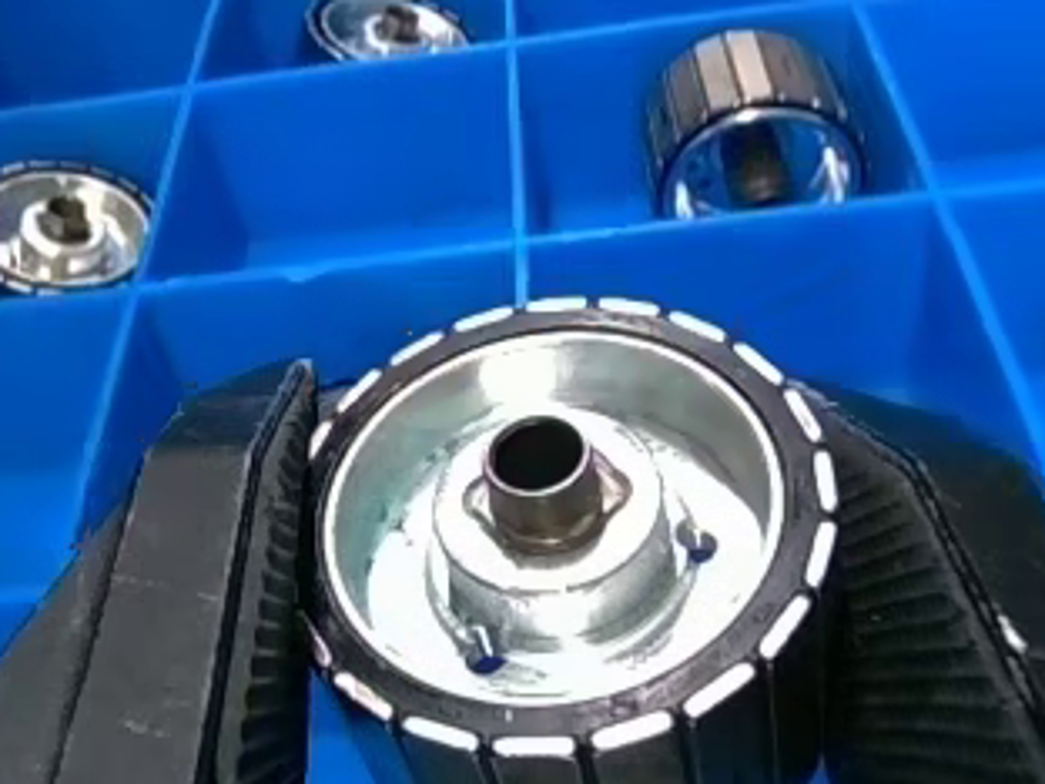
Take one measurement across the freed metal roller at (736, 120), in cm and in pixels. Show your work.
Real span ≈ 2.7 cm
Edges: (649, 131), (845, 108)
Span in the image = √((845 − 649)² + (131 − 108)²) = 197 px
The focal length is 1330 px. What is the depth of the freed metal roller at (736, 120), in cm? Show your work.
Depth = focal length × real span ÷ span in the image = 1330 × 2.7 ÷ 197 = 18.2 cm
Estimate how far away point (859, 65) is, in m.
0.192
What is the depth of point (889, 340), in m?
0.175
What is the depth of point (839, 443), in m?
0.084
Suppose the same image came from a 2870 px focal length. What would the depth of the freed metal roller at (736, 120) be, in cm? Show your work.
Depth = focal length × real span ÷ span in the image = 2870 × 2.7 ÷ 197 = 39.3 cm
